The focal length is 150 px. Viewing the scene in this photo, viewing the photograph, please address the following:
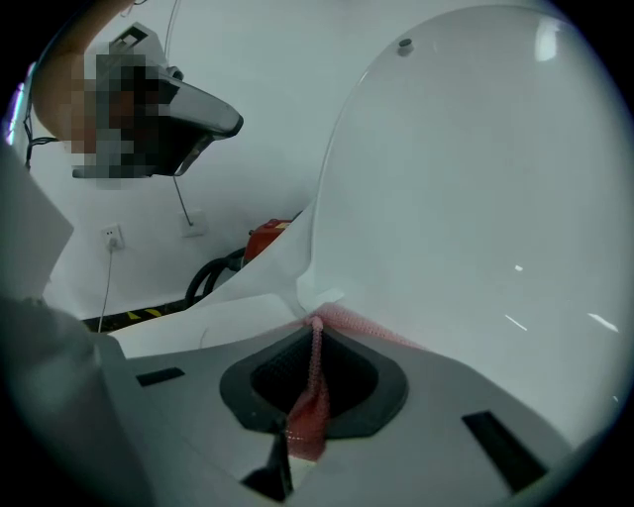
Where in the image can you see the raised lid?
(476,199)

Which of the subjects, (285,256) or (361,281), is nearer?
(361,281)

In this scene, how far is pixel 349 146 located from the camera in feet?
0.373

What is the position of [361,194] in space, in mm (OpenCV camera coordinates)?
(35, -47, 115)

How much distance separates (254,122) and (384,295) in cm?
72.2

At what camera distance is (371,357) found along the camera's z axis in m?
0.060

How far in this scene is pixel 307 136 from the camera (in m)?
0.597

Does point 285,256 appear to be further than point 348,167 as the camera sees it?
Yes

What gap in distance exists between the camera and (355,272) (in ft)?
0.425

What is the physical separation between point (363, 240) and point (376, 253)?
16mm

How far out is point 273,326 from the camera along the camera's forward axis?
4.97 inches

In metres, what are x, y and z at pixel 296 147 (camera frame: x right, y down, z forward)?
(-0.096, -0.476, 0.595)

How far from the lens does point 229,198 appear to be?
52.7cm

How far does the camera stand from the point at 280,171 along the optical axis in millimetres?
601

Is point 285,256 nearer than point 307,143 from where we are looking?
Yes

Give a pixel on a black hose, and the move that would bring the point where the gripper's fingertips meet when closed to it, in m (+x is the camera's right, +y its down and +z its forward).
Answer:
(207, 272), offset (-0.436, 0.030, 0.415)

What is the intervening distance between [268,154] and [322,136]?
29.4cm

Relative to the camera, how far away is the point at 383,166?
0.099 metres

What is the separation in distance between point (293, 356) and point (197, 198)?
0.640 m
